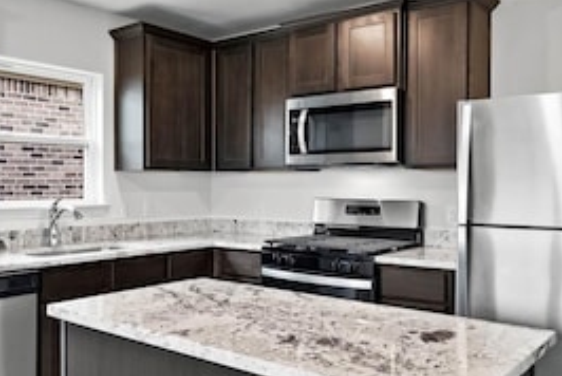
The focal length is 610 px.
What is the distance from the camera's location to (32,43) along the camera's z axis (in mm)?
3710

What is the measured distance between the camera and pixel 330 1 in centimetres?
406

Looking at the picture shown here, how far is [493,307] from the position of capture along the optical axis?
9.17 feet

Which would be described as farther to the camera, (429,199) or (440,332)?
(429,199)

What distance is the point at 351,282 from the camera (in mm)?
3409

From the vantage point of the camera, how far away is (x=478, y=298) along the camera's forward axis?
2834 mm

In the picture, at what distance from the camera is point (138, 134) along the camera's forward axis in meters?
4.09

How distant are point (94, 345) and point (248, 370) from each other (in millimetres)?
677

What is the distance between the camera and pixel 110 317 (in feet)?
5.41

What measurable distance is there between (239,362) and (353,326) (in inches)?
16.0

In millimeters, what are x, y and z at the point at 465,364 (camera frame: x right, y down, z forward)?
(382, 369, 1298)

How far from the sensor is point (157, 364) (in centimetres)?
163

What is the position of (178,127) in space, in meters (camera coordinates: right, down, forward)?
(-0.74, -0.43, 4.31)

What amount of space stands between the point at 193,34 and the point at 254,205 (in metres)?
1.42

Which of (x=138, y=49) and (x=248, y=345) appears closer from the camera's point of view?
(x=248, y=345)

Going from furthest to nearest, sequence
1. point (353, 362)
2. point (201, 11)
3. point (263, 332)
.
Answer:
point (201, 11) > point (263, 332) > point (353, 362)

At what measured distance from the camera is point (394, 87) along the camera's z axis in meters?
3.68

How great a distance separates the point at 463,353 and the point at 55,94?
3.33 m

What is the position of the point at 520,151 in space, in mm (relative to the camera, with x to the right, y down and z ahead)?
(1038, -160, 2730)

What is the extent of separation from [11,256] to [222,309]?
1983 millimetres

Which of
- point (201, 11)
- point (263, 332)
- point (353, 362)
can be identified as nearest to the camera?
point (353, 362)

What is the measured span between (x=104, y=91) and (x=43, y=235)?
1.10 meters
